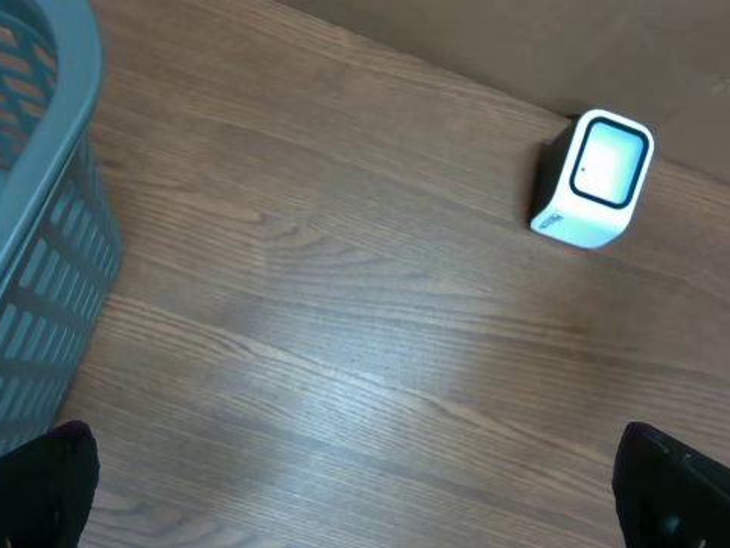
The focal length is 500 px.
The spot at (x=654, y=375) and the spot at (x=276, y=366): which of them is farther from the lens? spot at (x=654, y=375)
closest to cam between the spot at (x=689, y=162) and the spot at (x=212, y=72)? spot at (x=212, y=72)
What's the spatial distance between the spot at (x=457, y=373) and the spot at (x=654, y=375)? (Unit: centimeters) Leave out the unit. 23.4
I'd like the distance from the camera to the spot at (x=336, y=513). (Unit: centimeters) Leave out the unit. 44.7
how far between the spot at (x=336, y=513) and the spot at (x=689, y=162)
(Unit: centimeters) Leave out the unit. 59.1
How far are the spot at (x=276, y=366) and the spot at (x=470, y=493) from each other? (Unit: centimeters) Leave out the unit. 22.5
